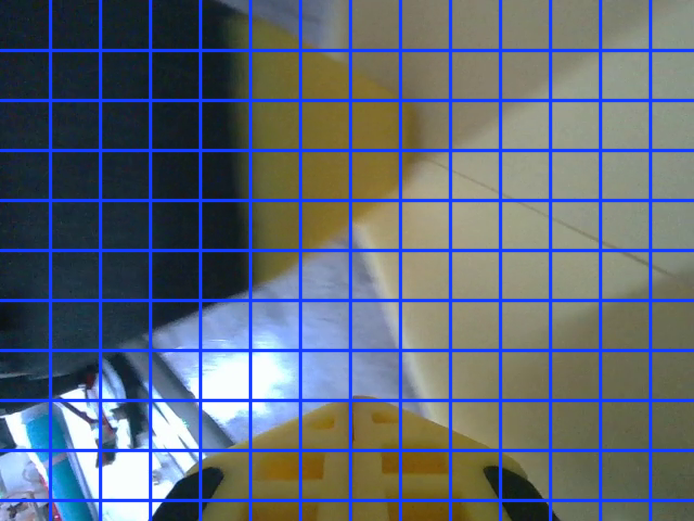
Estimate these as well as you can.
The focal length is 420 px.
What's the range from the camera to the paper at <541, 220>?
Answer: 0.069 metres
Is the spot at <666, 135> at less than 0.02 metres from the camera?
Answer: no
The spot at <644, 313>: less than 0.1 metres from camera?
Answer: yes
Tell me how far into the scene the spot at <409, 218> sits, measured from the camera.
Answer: 0.088 metres
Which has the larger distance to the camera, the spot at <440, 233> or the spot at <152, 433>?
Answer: the spot at <152, 433>
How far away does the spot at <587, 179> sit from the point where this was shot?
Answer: 0.063 metres
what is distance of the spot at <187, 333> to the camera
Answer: 0.193 metres
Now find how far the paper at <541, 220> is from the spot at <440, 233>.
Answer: 0.020 metres
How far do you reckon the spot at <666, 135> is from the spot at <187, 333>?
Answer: 0.186 metres
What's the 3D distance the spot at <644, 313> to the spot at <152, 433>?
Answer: 0.302 metres
